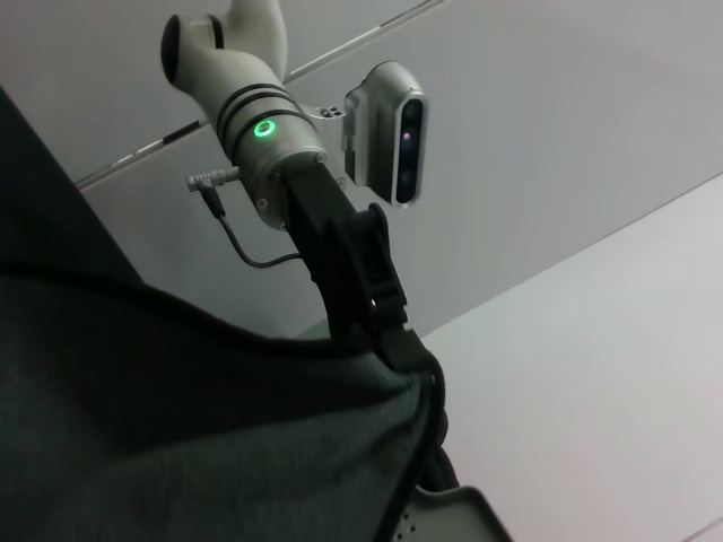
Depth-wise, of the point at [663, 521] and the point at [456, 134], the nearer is the point at [663, 521].
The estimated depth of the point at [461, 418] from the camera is 78.0 centimeters.
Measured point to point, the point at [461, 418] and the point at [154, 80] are 48.2 centimeters apart.
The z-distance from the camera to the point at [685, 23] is 77.8 centimeters.
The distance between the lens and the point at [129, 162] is 67.3 centimeters.
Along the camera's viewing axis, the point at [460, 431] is 76.9 centimeters out.
